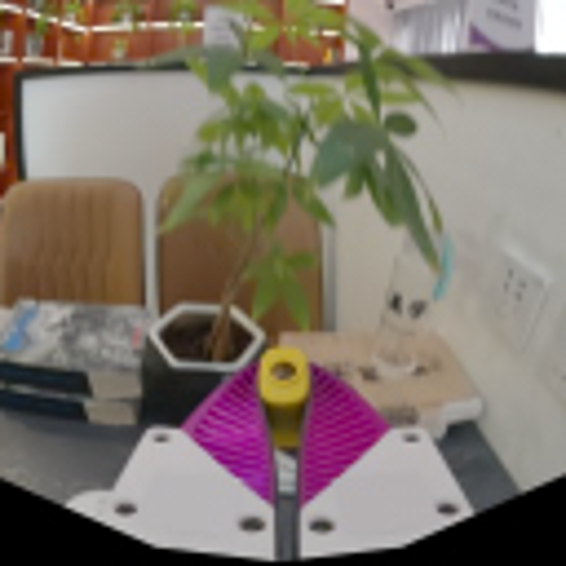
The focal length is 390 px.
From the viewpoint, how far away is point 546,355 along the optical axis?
1.051 feet

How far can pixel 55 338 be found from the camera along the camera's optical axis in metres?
0.411

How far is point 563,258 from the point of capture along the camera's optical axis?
0.299 m

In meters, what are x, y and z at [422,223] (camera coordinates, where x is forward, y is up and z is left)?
(0.243, 0.037, -0.092)

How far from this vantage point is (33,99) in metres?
1.127

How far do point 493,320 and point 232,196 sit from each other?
331 millimetres

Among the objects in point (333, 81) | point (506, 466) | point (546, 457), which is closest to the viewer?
point (546, 457)

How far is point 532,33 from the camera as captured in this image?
0.401 metres

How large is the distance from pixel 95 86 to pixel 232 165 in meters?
1.204

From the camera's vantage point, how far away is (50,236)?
2.706 feet

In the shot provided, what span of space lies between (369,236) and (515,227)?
49.6cm

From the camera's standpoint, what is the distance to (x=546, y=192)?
31.7 cm

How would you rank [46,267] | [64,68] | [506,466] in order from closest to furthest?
[506,466], [46,267], [64,68]

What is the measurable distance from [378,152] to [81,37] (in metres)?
4.891

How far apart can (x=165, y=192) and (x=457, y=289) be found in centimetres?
68.4

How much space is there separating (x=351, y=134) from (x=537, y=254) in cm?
26.4

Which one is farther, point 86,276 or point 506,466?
point 86,276

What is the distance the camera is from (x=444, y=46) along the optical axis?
2.785m

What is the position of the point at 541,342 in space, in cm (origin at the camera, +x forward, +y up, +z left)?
(33.0, -7.5, -26.3)

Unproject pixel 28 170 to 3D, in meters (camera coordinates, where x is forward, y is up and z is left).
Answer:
(1.252, 0.401, 1.019)

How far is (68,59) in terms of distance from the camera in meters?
3.341

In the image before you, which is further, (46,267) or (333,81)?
(333,81)

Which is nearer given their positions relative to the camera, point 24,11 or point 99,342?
point 99,342
